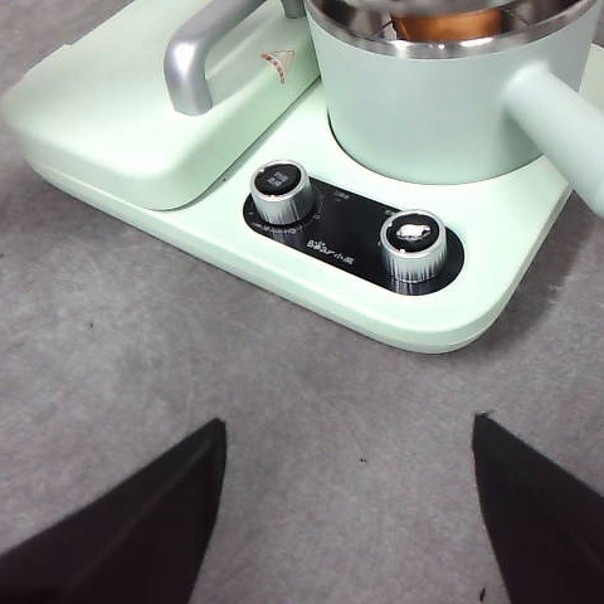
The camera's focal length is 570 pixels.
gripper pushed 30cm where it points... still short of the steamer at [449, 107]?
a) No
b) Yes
a
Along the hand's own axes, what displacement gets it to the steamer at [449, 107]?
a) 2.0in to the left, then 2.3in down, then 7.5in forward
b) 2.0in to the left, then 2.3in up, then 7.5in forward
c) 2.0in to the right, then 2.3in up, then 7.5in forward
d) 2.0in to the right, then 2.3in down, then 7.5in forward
c
